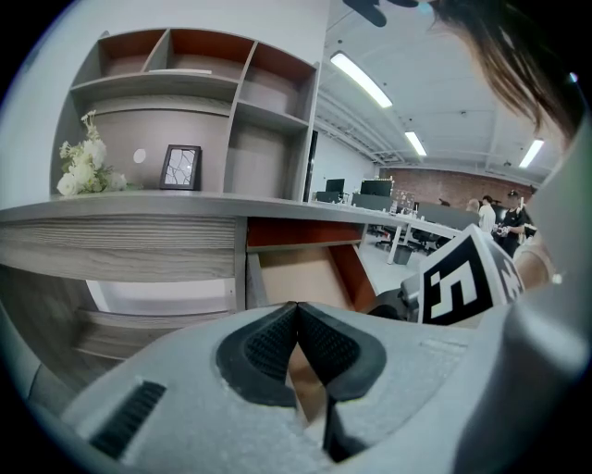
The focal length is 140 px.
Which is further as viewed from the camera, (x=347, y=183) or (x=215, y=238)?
(x=347, y=183)

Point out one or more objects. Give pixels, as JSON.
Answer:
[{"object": "desk", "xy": [120, 243]}]

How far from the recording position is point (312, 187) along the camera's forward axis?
3722 millimetres

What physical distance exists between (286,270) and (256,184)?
40.6cm

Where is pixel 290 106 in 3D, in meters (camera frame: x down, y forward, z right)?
(-0.538, 0.471, -0.025)

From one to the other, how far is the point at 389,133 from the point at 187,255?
451.1 centimetres

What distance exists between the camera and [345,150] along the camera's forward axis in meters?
3.841

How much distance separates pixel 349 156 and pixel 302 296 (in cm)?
483.7

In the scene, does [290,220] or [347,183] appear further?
[347,183]

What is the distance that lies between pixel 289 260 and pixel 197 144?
0.491m

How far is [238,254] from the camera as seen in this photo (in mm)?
142

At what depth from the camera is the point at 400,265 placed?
204.0 cm

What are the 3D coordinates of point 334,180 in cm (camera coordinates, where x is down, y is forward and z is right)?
(-127.1, 317.7, 90.1)

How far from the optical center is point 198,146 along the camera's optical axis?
14.25 inches

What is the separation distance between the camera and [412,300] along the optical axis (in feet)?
0.307

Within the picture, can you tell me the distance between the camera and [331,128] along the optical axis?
3099 millimetres

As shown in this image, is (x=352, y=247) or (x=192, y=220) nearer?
(x=192, y=220)

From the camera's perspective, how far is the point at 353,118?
249.5cm
